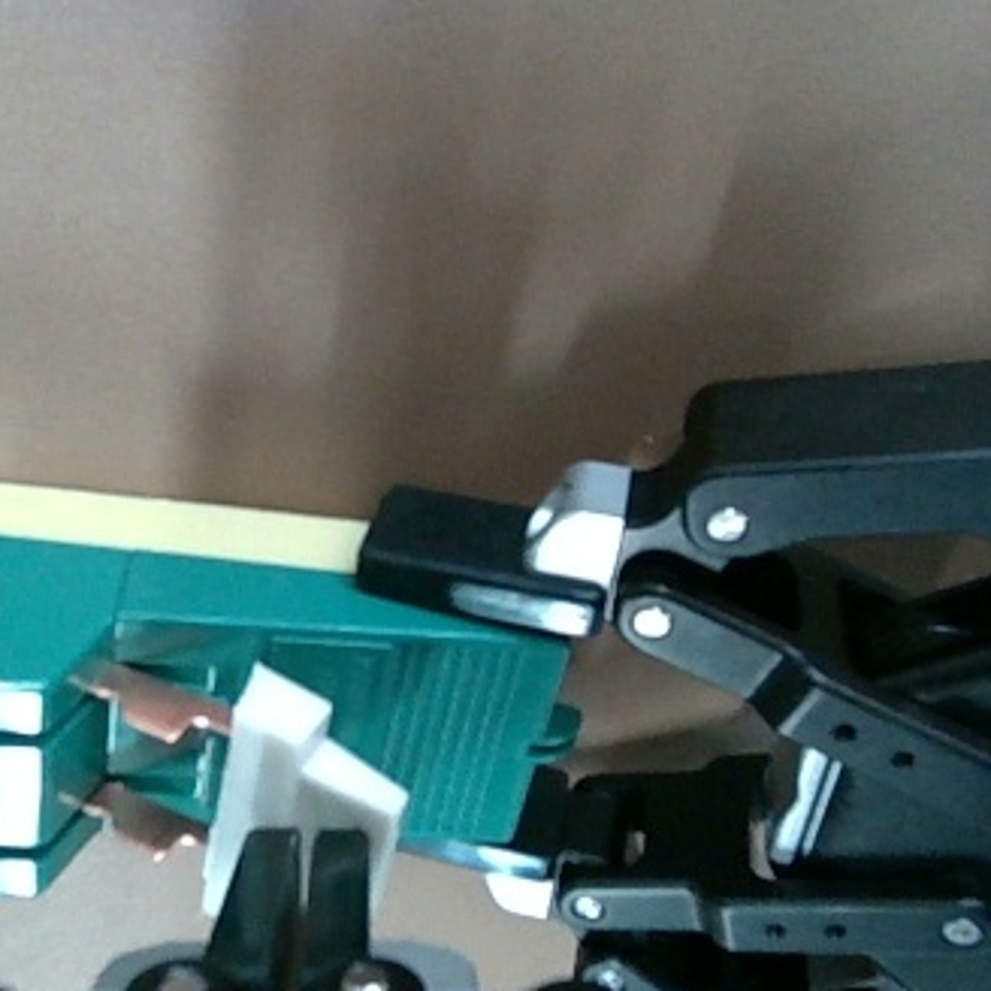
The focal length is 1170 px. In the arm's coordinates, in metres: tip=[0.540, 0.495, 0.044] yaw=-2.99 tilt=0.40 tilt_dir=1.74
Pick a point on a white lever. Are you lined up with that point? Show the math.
White lever: at (303, 765)
Going straight down, the gripper lands at: (308, 677)
Gap right in the image ~ 0.002 m
Gap up in the image ~ 0.024 m, after correcting for the viewing angle (in raw pixels, the point is below the landing spot)
Image right, in the arm's axes = (cos(yaw), sin(yaw)) = (cos(-2.99), sin(-2.99)) = (-0.989, -0.151)
Image up, in the arm's axes = (-sin(yaw), cos(yaw)) = (0.151, -0.989)
Move = gap right * image right + gap up * image up = 0.002 * (-0.989, -0.151) + 0.024 * (0.151, -0.989) = (0.002, -0.024) m
New position = tip + move = (0.540, 0.495) + (0.002, -0.024) = (0.542, 0.471) m
Length of the move = sqrt(0.002**2 + (-0.024)**2) = 0.024 m
Lined up (within 0.02 m)? 0.024 >= 0.02, so no
